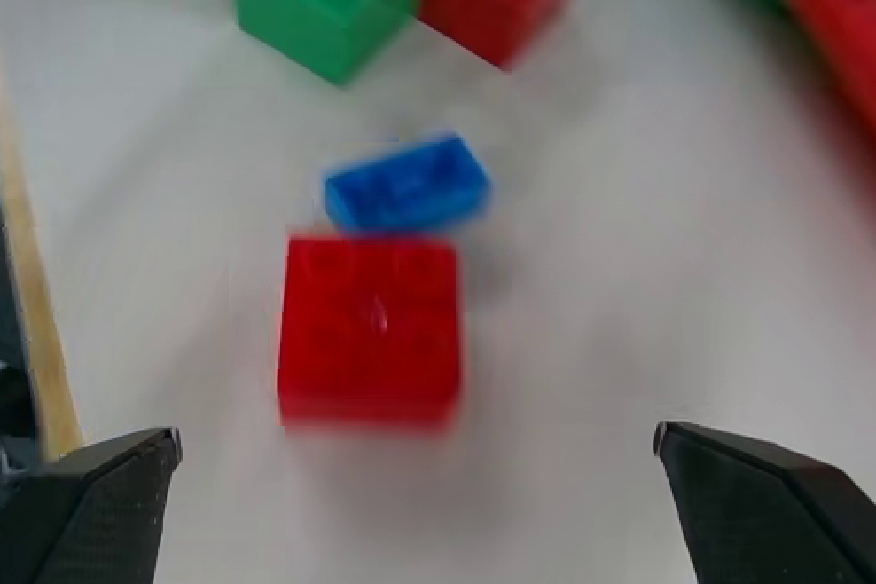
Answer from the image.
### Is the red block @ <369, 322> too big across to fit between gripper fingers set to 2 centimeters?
yes

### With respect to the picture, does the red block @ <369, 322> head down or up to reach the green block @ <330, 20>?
up

